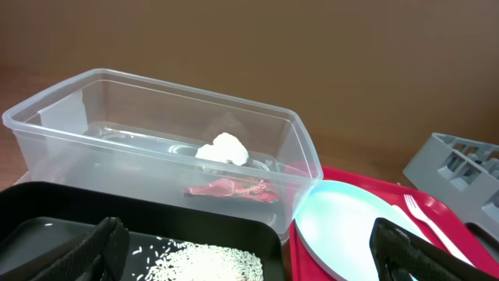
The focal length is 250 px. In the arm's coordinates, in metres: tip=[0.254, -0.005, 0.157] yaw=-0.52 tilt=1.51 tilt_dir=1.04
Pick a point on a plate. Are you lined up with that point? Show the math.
Plate: pixel (340, 208)
Where the gripper would land if lowered vertically: below the picture
Error right in the picture ≈ 0.182 m
Error up in the picture ≈ 0.222 m
Picture right, in the arm's axes = (cos(yaw), sin(yaw)) = (cos(-0.52), sin(-0.52)) = (0.868, -0.497)
Picture up, in the arm's axes = (-sin(yaw), cos(yaw)) = (0.497, 0.868)
Move = error right × picture right + error up × picture up = 0.182 × (0.868, -0.497) + 0.222 × (0.497, 0.868) = (0.268, 0.102) m
Goal = tip + move = (0.254, -0.005) + (0.268, 0.102) = (0.522, 0.097) m
Distance to move = √(0.268² + 0.102²) = 0.287 m
Lined up (within 0.02 m)? 0.287 ≥ 0.02, so no
